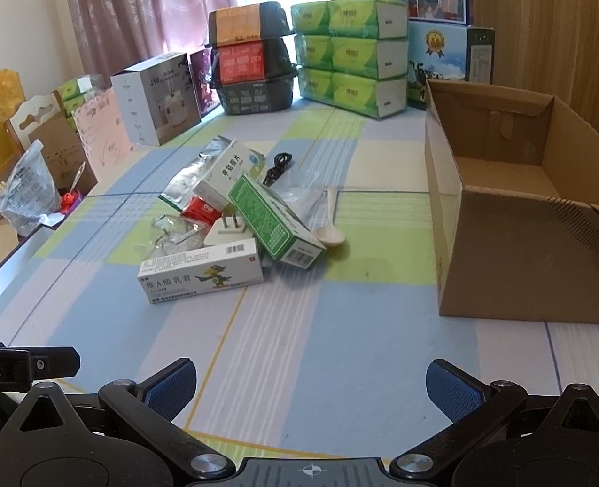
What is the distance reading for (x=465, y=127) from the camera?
1.593 feet

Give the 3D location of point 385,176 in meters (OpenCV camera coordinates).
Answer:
(0.123, -0.099, 0.497)

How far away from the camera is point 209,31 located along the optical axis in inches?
26.52

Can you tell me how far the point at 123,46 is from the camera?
1567 mm

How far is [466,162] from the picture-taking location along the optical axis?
504 millimetres

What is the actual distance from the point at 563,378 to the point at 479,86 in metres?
0.411

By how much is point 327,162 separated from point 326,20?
35.0 cm

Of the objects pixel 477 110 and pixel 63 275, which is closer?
pixel 63 275

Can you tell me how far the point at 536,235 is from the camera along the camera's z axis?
21.6 cm

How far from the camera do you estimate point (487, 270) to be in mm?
249

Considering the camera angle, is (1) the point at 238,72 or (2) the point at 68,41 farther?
(2) the point at 68,41

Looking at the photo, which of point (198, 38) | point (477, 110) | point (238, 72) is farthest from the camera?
point (198, 38)

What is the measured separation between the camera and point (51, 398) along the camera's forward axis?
2.55 inches

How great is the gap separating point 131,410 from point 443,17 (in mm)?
784

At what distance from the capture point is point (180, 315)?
333 mm

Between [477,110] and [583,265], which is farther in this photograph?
[477,110]

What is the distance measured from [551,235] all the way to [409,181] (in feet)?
0.932

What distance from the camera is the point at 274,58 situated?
69.8cm

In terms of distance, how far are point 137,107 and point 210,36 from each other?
0.223m

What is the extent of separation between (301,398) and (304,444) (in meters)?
0.039

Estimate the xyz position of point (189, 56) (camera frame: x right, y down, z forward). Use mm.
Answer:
(-254, -435, 704)

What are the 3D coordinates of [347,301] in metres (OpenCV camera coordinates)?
(0.045, 0.054, 0.324)

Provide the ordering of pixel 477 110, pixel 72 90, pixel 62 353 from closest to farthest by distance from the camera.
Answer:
pixel 62 353, pixel 477 110, pixel 72 90
